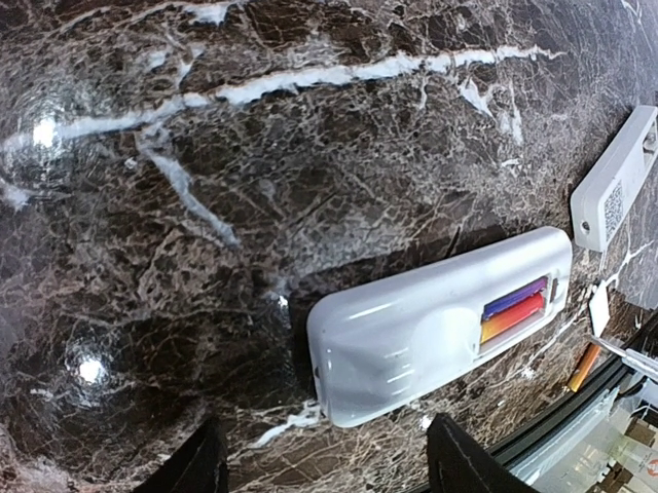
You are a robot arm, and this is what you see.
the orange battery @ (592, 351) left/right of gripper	right
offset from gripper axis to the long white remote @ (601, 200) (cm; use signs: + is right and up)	(14.1, 5.2)
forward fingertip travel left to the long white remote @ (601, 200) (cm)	7.5
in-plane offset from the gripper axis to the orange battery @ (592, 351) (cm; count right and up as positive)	(21.8, -7.9)
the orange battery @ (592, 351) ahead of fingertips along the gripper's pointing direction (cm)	10.4
